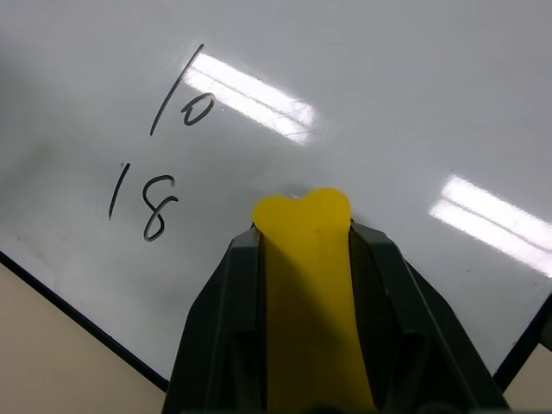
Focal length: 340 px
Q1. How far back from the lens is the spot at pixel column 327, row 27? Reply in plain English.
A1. Somewhere near 121 mm.

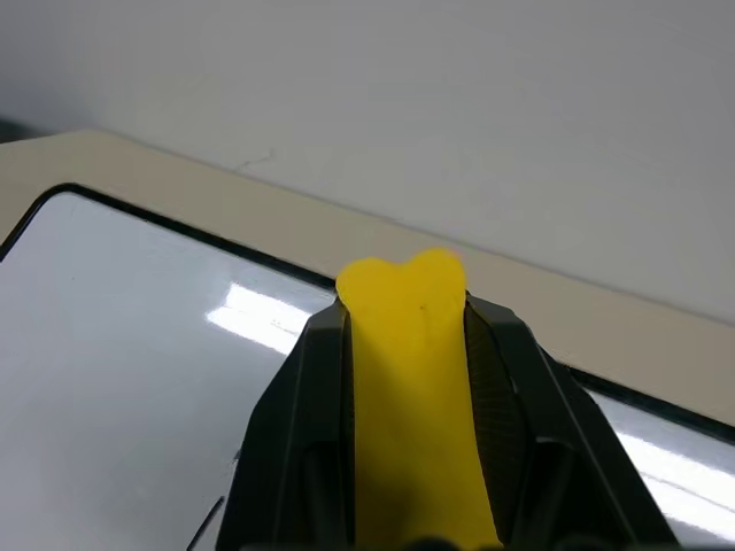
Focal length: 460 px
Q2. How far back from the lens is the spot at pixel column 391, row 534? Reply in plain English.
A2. Somewhere near 84 mm.

